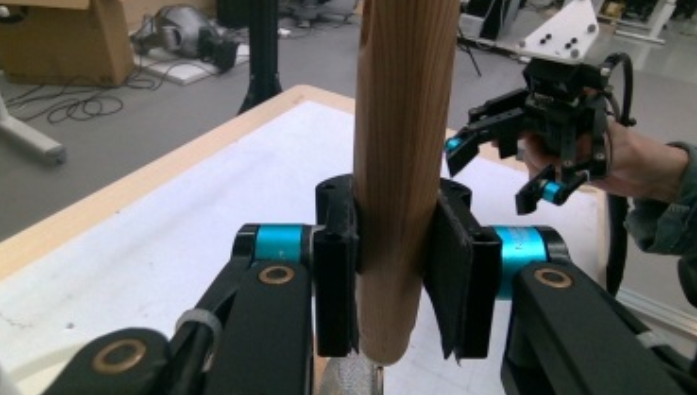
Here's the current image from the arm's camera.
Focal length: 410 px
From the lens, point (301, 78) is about 2.55 metres away.
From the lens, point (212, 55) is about 2.41 metres away.
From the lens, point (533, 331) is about 0.07 metres away.
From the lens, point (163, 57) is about 2.44 metres away.
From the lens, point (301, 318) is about 0.06 metres away.
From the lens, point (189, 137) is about 1.83 metres away.
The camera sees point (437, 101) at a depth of 0.08 metres.
